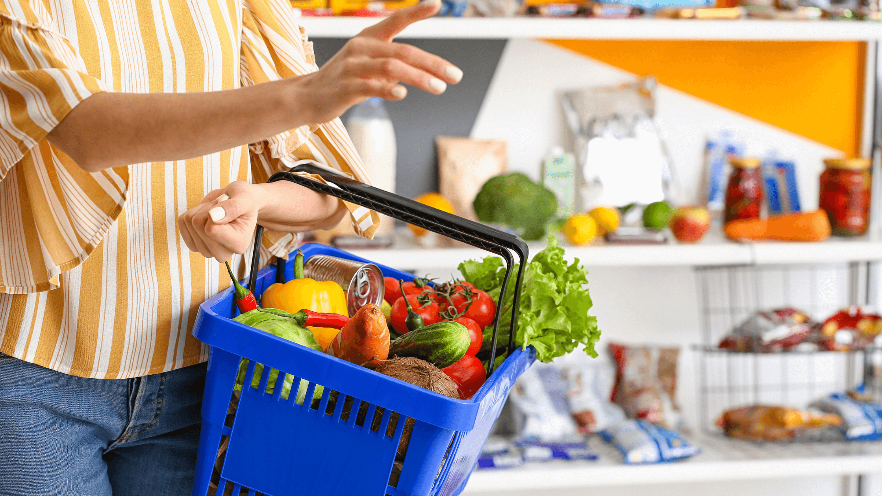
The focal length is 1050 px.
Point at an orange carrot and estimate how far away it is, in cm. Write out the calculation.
Position in the image: (782, 228)
Endpoints: (724, 230), (829, 225)
Size in pixels = √((829 - 724)² + (230 - 225)²) = 105 px
True size ≈ 20.6 cm
Distance from the camera = focal length × true size / size in pixels = 1050 × 20.6 / 105 = 206.0 cm
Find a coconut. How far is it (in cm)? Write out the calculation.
Position in the image: (416, 378)
Endpoints: (395, 458), (425, 361)
Size in pixels = √((425 - 395)² + (458 - 361)²) = 102 px
True size ≈ 9.9 cm
Distance from the camera = focal length × true size / size in pixels = 1050 × 9.9 / 102 = 101.9 cm
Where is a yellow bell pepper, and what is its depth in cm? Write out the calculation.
Position in the image: (308, 299)
Endpoints: (276, 282), (347, 316)
Size in pixels = √((347 - 276)² + (316 - 282)²) = 79 px
True size ≈ 8.5 cm
Distance from the camera = focal length × true size / size in pixels = 1050 × 8.5 / 79 = 113.0 cm
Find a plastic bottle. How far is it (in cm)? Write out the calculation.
Position in the image: (376, 148)
Endpoints: (367, 100), (390, 233)
Size in pixels = √((390 - 367)² + (233 - 100)²) = 135 px
True size ≈ 26.0 cm
Distance from the camera = focal length × true size / size in pixels = 1050 × 26.0 / 135 = 202.2 cm
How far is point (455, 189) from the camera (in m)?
2.152
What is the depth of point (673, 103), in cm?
227.0
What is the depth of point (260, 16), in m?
1.219
